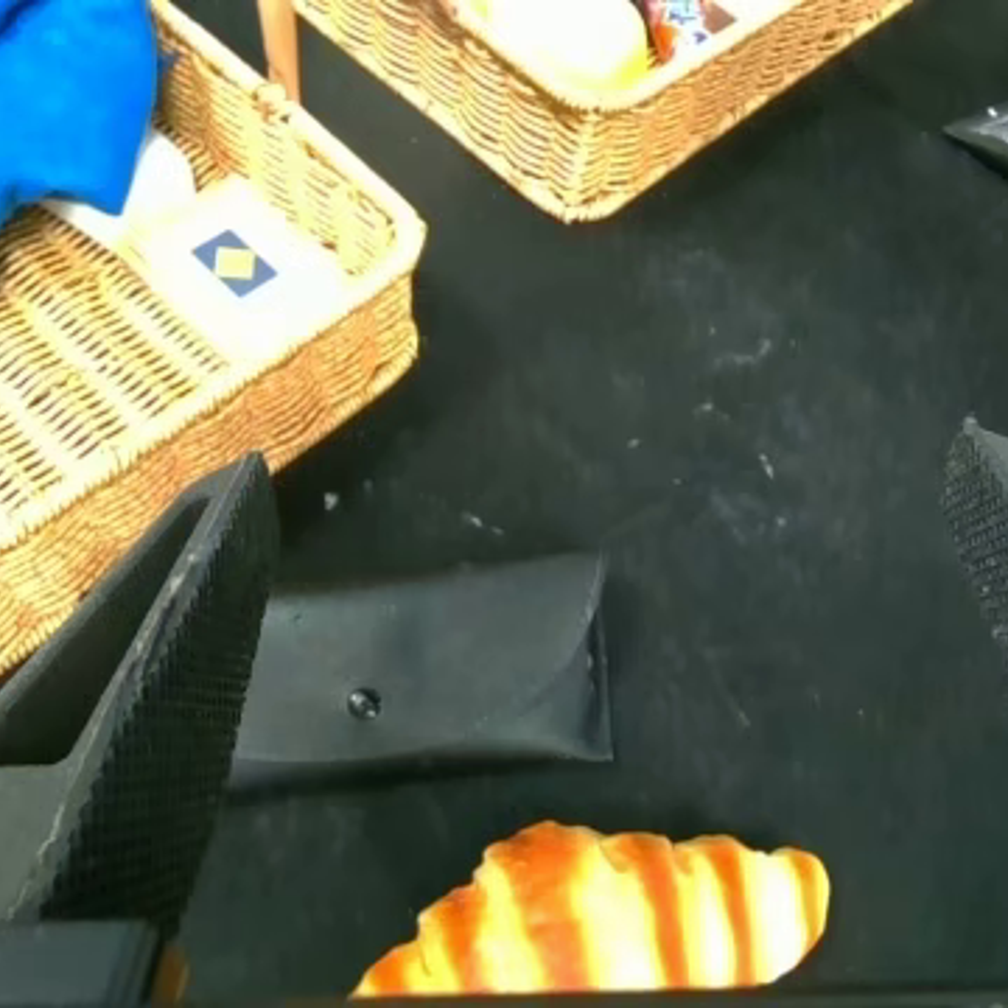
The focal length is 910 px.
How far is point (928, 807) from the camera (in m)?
0.317
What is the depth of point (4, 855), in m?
0.069
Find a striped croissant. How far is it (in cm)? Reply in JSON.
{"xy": [589, 911], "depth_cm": 24.8}
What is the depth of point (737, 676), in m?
0.333
